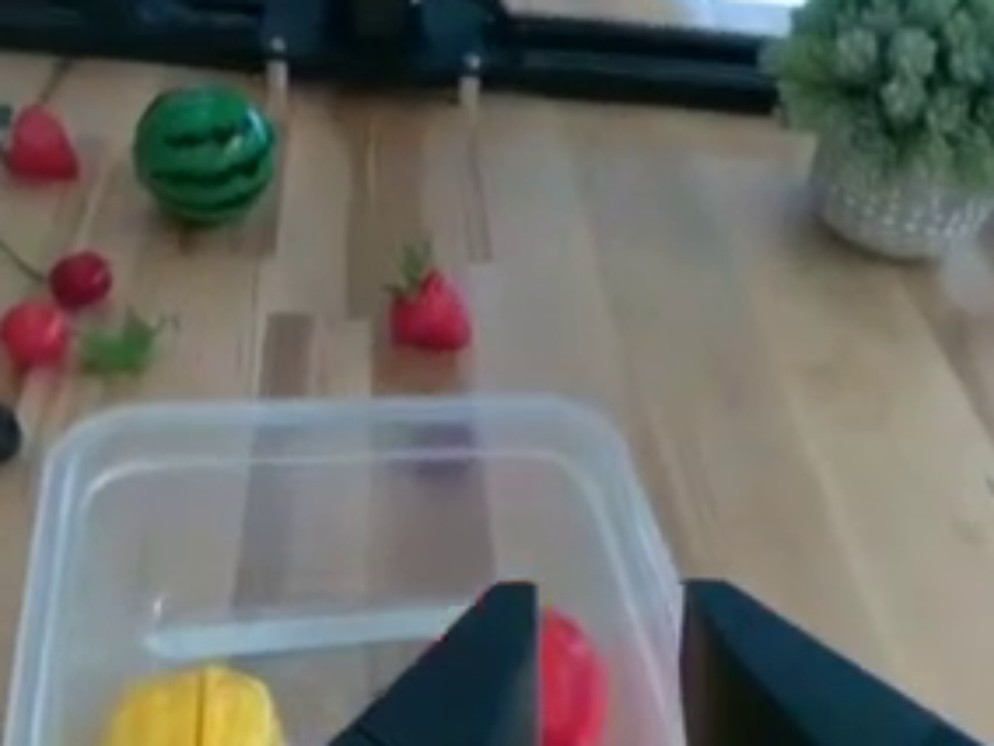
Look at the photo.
(1) Please check if the green fruit at (x=204, y=145)'s width goes beyond 100 millimetres. Write 1 for yes and 0 for no.
Solution: 0
(2) From the camera's point of view, is the green fruit at (x=204, y=145) or the yellow ribbed toy fruit at (x=190, y=744) farther away?
Solution: The green fruit
